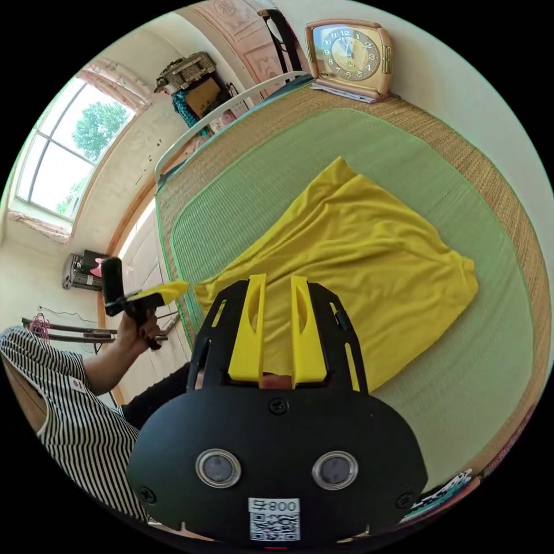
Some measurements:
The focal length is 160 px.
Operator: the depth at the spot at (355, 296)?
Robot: The camera is 20.3 cm from the spot at (355, 296).
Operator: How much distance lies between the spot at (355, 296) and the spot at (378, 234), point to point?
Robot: About 9.7 cm, straight-line.
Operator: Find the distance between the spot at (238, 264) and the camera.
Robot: 26.8 cm.
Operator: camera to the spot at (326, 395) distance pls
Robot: Close to 4.7 cm.
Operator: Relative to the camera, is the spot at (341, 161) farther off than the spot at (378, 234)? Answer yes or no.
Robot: Yes
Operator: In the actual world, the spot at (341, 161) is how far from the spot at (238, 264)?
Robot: Best guess: 27.0 cm.
